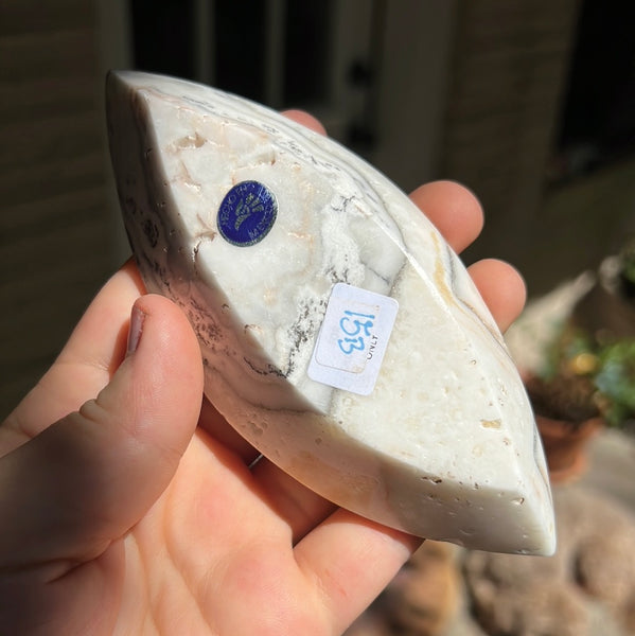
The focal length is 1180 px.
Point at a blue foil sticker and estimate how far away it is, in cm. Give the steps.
Location: (247, 213)
Endpoints: (231, 243), (262, 183)
Size in the image = sqrt((262 - 231)^2 + (243 - 183)^2) = 68 px
Actual size ≈ 1.5 cm
Distance = focal length * actual size / size in the image = 1180 * 1.5 / 68 = 26.0 cm
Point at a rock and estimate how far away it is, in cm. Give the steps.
Location: (328, 318)
Endpoints: (116, 76), (535, 551)
Size in the image = sqrt((535 - 116)^2 + (551 - 76)^2) = 633 px
Actual size ≈ 14.0 cm
Distance = focal length * actual size / size in the image = 1180 * 14.0 / 633 = 26.1 cm
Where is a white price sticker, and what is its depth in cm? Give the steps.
Location: (353, 339)
Endpoints: (337, 388), (367, 290)
Size in the image = sqrt((367 - 337)^2 + (388 - 290)^2) = 102 px
Actual size ≈ 2.2 cm
Distance = focal length * actual size / size in the image = 1180 * 2.2 / 102 = 25.5 cm
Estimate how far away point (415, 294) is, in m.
0.26
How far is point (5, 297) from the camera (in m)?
0.38
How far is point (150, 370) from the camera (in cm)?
24.3
